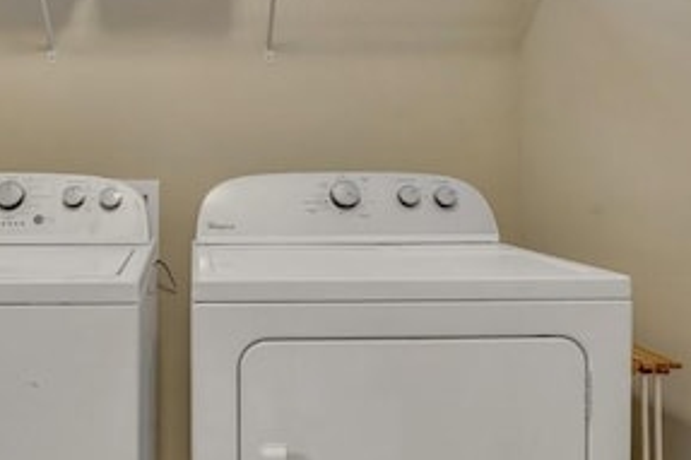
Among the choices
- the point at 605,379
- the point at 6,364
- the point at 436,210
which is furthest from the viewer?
the point at 436,210

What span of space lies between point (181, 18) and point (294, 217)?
708 millimetres

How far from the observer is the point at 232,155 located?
1968mm

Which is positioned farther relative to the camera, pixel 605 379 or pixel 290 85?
pixel 290 85

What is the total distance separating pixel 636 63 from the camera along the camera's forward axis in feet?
5.11

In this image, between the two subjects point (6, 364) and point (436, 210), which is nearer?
point (6, 364)

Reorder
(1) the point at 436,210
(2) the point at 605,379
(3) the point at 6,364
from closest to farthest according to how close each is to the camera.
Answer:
(3) the point at 6,364, (2) the point at 605,379, (1) the point at 436,210

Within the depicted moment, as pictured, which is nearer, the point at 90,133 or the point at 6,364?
the point at 6,364

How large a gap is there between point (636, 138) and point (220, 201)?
933mm

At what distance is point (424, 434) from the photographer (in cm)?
114

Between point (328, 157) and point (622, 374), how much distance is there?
1047mm

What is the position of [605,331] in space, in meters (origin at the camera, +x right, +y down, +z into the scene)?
(0.40, 0.16, 1.20)

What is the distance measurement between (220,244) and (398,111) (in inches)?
29.7

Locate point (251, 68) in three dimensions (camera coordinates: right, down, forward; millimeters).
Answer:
(-284, -477, 1963)

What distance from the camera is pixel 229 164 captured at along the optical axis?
1.97 meters

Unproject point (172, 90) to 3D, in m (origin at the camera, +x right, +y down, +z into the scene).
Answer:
(-0.51, -0.41, 1.92)

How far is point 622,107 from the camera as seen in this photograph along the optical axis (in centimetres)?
162

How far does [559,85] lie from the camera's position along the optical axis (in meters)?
1.89

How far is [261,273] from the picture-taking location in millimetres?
1154

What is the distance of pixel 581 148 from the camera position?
179cm

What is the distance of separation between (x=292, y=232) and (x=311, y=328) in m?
0.64

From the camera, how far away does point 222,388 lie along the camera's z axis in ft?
3.49

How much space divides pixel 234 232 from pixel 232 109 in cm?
46
